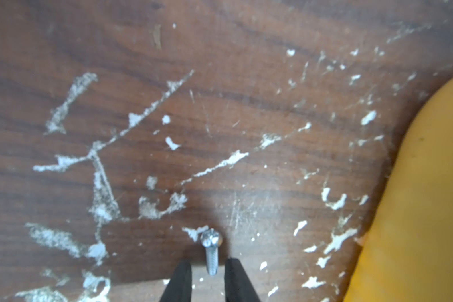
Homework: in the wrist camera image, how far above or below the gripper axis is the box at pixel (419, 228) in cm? 2.6 cm up
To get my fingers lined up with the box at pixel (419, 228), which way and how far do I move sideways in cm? 9.3 cm right
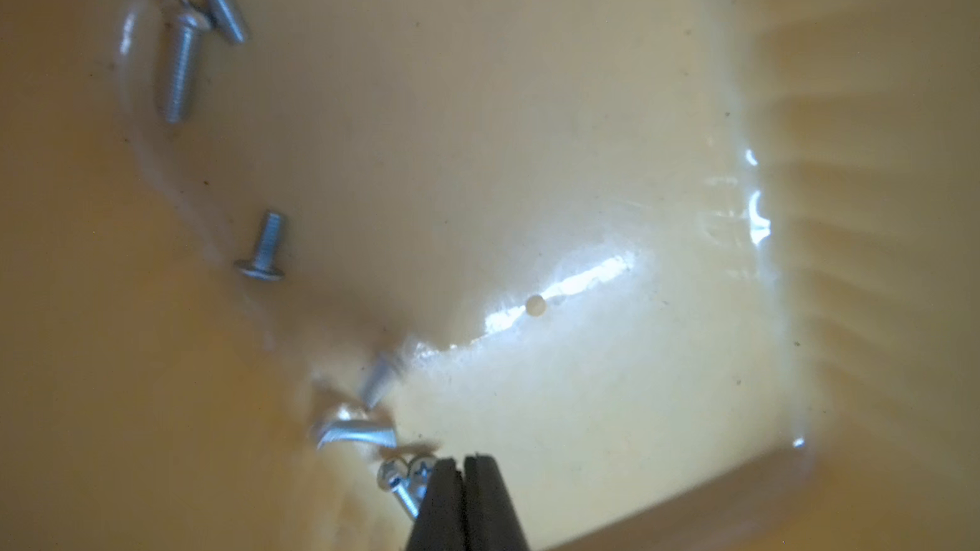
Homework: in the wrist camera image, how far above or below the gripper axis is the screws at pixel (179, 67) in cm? 7.8 cm up
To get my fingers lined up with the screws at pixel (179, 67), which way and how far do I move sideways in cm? 6.1 cm left
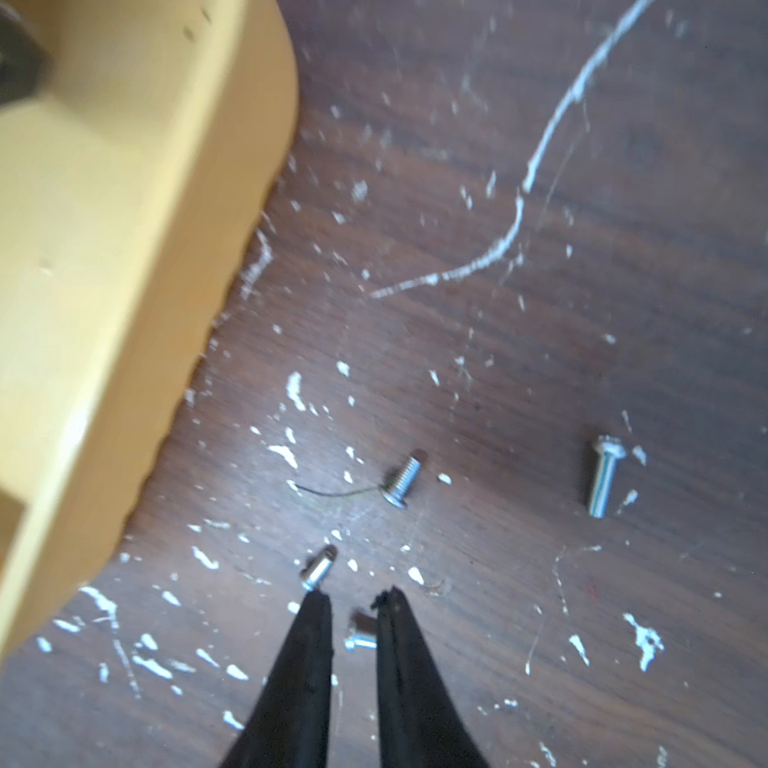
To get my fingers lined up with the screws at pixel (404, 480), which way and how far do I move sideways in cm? 1.9 cm right
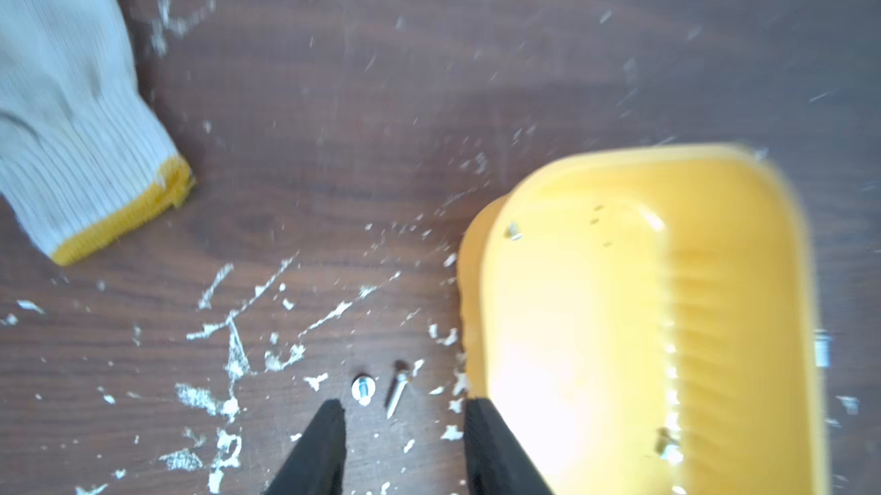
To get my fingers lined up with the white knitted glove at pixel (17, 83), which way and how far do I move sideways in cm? 17.2 cm left
